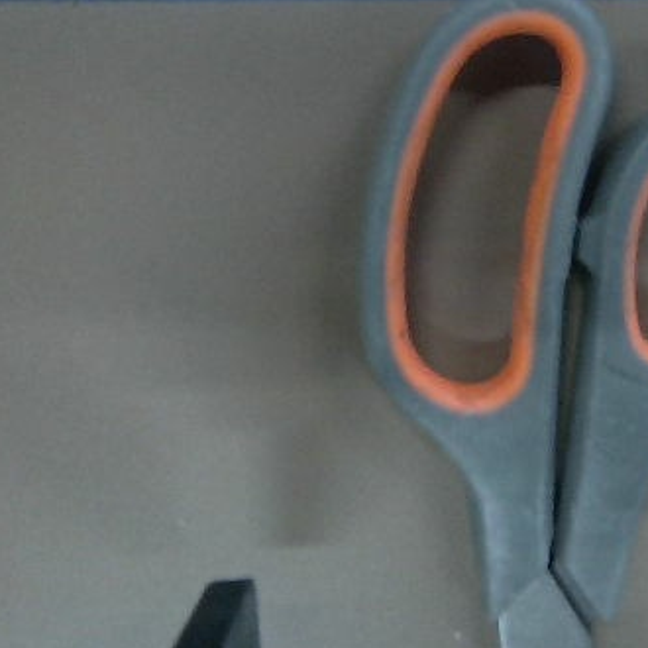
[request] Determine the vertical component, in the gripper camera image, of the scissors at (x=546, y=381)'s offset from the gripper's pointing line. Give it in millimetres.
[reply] Target offset 40 mm up.
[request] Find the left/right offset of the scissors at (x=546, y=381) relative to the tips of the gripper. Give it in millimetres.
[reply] Maybe 3 mm to the right.
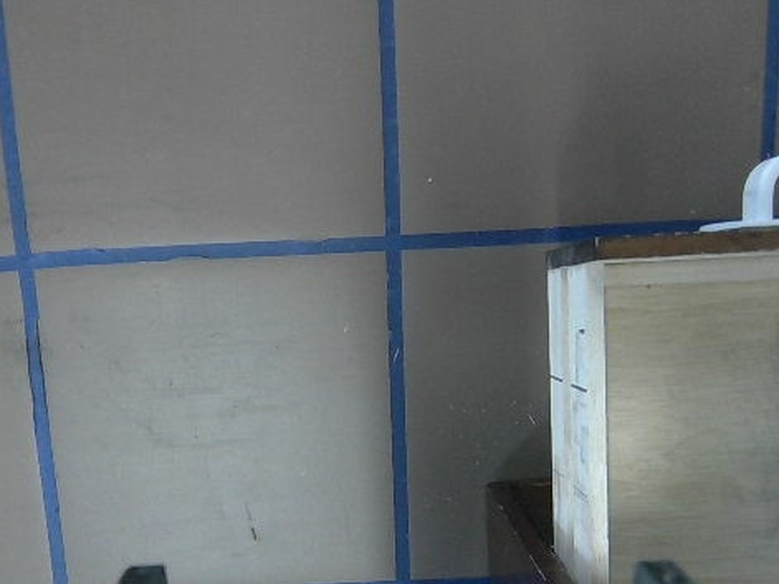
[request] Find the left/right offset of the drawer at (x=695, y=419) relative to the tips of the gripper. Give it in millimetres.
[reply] Maybe 160 mm to the right.
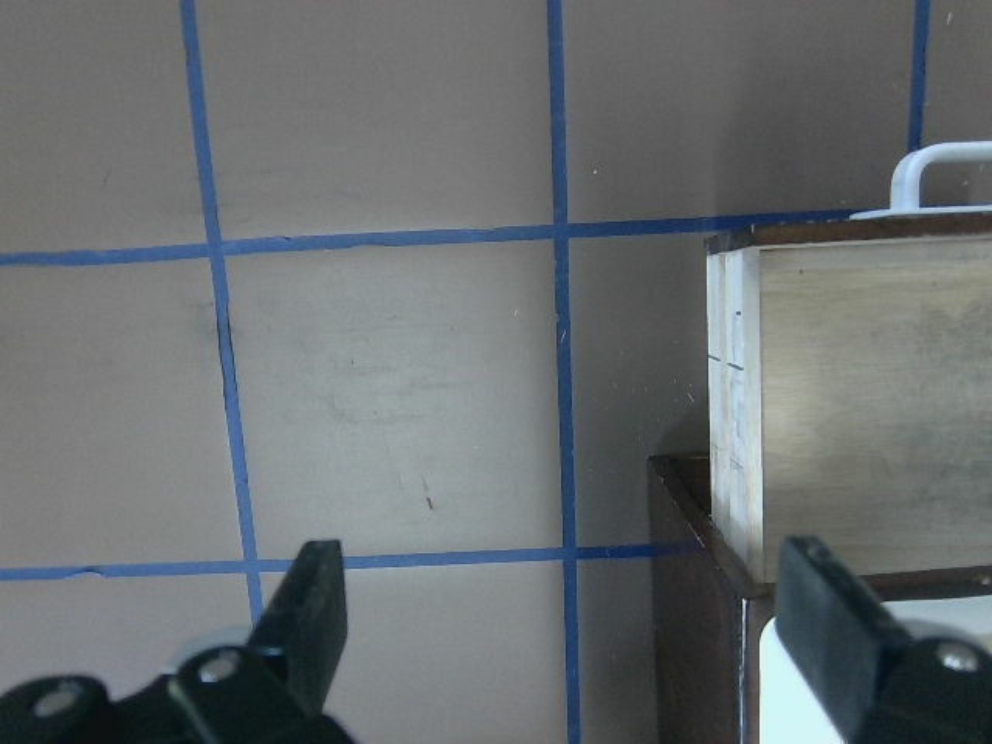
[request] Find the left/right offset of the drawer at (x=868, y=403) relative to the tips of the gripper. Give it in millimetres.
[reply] Maybe 176 mm to the right.
